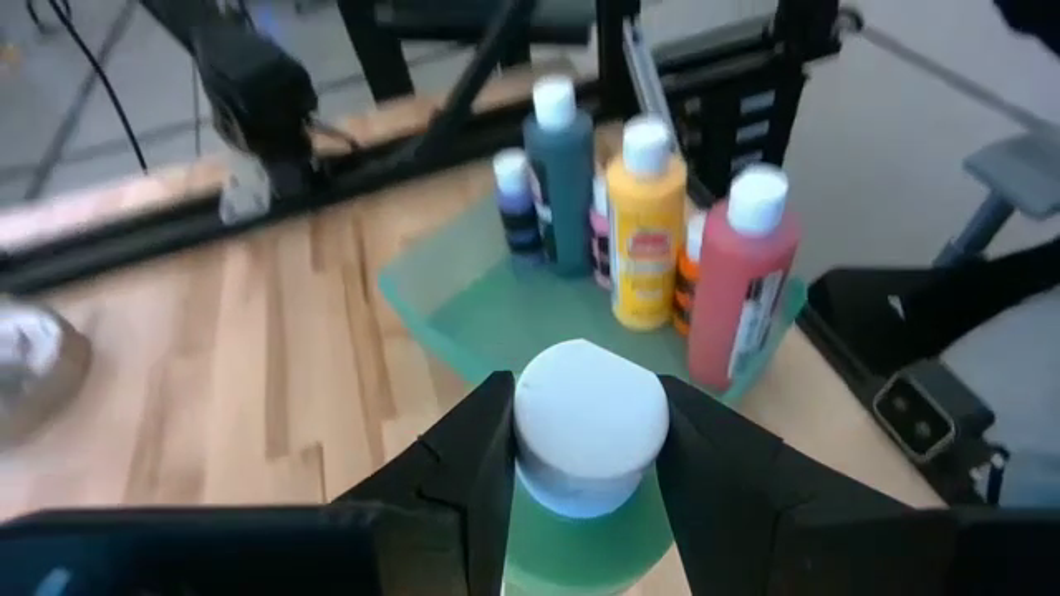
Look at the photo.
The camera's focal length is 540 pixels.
Does nudging the green bottle at column 590, row 538 toward the right edge of the picture mean closing in on the pink bottle at column 752, row 232 sideways?
Options: yes | no
yes

Suppose the pink bottle at column 752, row 232 got nudged directly away from the small purple bottle at column 509, row 163. Would it move to the right or left in the image?
Options: right | left
right

